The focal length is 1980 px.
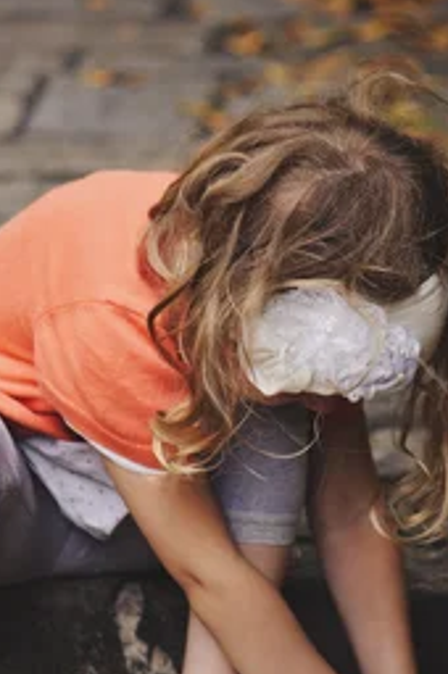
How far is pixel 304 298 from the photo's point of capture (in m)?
2.28

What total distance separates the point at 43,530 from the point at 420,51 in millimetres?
2730

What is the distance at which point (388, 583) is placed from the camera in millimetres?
2579

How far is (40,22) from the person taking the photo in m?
5.34

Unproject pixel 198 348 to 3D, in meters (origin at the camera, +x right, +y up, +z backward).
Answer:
(-0.03, -0.01, -2.31)

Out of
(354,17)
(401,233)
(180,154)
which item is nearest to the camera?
(401,233)

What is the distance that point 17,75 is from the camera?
488cm

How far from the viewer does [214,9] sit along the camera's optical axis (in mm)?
5435

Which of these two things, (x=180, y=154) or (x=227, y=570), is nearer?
(x=227, y=570)

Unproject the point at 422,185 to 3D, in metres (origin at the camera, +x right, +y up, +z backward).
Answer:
(0.23, 0.18, -2.34)

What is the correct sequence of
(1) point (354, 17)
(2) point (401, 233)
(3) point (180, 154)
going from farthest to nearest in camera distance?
(1) point (354, 17) → (3) point (180, 154) → (2) point (401, 233)

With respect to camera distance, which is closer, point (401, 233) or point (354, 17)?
point (401, 233)

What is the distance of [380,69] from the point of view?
252cm

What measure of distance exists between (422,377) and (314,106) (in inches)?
14.7

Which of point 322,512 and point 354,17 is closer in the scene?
point 322,512

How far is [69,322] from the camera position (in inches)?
96.8

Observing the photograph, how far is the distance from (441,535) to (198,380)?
583 millimetres

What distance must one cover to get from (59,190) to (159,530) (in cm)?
54

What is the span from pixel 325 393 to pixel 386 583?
390 mm

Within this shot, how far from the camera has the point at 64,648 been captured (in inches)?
106

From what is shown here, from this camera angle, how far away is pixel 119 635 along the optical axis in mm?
2675

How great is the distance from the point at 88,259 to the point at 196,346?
0.85 ft

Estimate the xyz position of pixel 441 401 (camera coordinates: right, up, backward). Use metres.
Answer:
(0.28, -0.08, -2.54)
